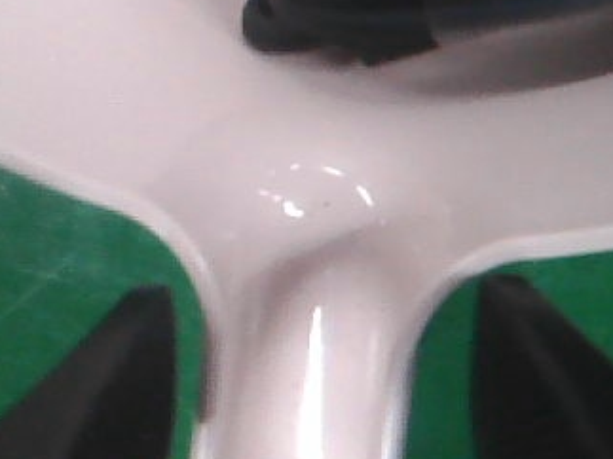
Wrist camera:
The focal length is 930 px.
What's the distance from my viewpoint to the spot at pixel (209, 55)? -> 15.7 centimetres
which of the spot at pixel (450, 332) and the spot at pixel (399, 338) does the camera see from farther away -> the spot at pixel (450, 332)
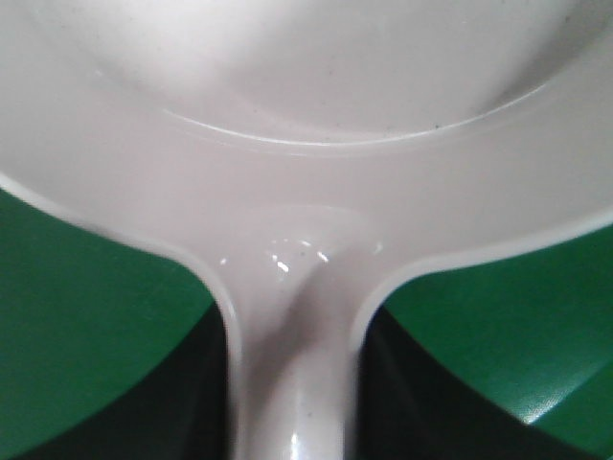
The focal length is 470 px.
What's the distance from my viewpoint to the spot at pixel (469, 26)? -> 11.3 centimetres
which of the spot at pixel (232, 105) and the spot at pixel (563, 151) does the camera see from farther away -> the spot at pixel (232, 105)
